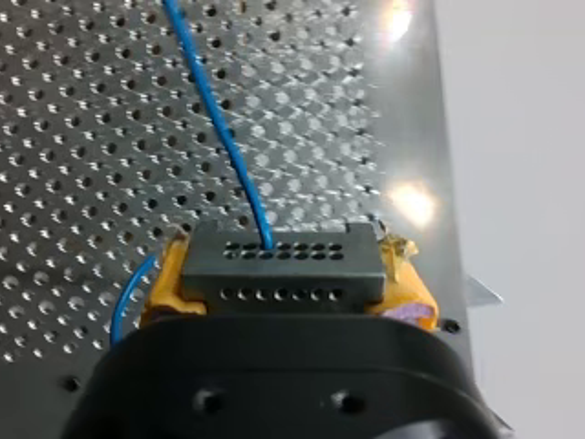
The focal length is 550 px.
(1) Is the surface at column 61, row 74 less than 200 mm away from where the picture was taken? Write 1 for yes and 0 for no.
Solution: 0
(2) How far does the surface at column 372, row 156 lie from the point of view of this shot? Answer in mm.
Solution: 404 mm, roughly.
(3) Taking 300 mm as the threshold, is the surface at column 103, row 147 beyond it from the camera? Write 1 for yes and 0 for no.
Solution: 1
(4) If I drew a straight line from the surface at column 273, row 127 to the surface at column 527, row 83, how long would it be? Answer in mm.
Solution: Just about 209 mm.
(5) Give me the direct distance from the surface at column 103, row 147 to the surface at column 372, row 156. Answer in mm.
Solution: The distance is about 192 mm.
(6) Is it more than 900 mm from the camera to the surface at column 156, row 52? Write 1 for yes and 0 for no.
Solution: 0
